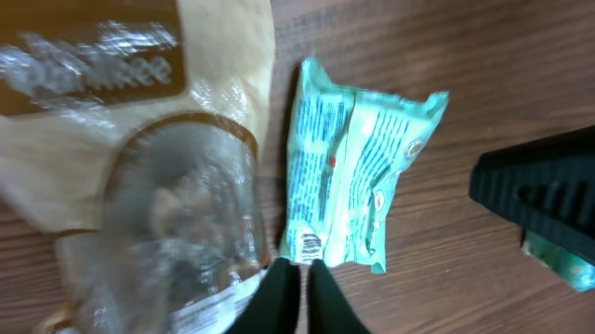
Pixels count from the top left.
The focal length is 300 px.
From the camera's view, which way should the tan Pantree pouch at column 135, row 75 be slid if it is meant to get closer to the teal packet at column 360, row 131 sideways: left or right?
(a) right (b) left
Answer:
a
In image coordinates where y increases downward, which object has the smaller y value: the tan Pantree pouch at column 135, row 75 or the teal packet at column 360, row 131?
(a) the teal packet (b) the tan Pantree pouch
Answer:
b
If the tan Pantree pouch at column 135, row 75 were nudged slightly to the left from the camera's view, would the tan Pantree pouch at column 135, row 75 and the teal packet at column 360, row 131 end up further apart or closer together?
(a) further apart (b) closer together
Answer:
a
